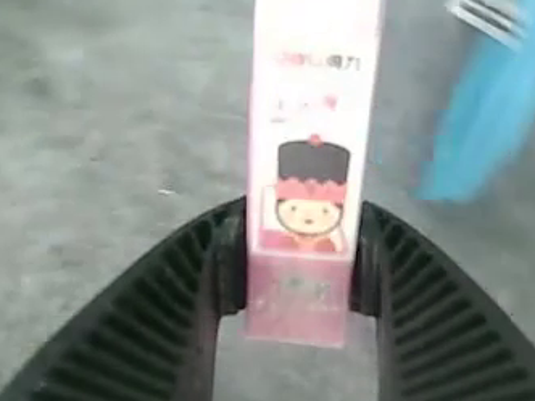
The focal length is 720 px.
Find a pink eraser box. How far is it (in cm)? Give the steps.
Location: (313, 126)
Endpoints: (248, 142), (367, 150)
Span in the image = √((367 - 248)² + (150 - 142)²) = 119 px
Actual span ≈ 1.9 cm
Distance = focal length · actual span / span in the image = 720 · 1.9 / 119 = 11.5 cm
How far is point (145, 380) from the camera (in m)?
0.086
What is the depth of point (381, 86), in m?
0.221
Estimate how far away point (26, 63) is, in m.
0.206
